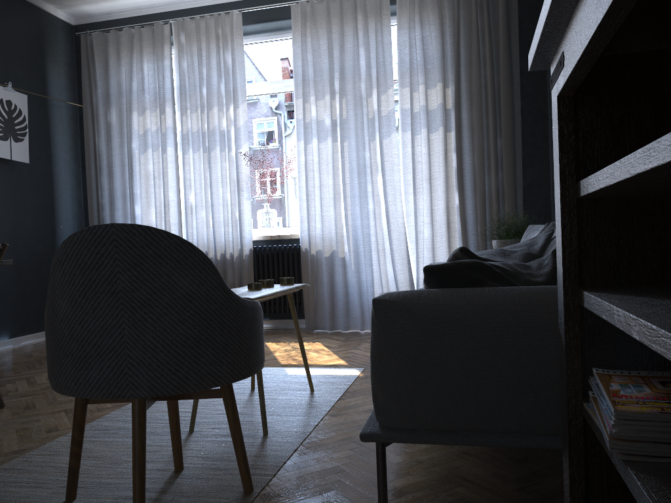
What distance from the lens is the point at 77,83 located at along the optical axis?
5.61 meters

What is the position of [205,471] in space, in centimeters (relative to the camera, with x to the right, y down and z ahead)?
(-43, 70, 191)

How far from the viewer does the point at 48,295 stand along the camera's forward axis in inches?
62.1

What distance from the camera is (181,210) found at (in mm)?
5177

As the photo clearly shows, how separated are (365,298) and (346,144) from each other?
129 centimetres

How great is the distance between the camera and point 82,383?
1529mm

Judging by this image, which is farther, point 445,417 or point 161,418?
point 161,418

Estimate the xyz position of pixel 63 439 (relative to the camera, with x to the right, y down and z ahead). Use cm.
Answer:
(-108, 71, 231)

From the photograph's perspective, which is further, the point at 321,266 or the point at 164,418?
the point at 321,266

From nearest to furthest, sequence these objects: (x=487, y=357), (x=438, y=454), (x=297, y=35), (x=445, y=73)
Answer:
1. (x=487, y=357)
2. (x=438, y=454)
3. (x=445, y=73)
4. (x=297, y=35)

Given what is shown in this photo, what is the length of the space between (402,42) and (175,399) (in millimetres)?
3818

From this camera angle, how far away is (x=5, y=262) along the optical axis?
122 inches

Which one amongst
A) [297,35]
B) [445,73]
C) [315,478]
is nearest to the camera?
[315,478]

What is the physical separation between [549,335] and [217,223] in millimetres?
4027

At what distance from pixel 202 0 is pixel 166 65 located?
2.20ft

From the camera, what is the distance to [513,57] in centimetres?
451

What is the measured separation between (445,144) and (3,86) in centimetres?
362

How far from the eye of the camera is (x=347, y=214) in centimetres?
480

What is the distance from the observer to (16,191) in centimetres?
483

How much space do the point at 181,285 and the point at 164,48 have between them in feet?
14.3

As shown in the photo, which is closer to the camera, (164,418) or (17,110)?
(164,418)

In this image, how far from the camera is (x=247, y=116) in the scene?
506 centimetres

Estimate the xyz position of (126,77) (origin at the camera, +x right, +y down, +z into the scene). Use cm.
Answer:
(-190, -166, 528)
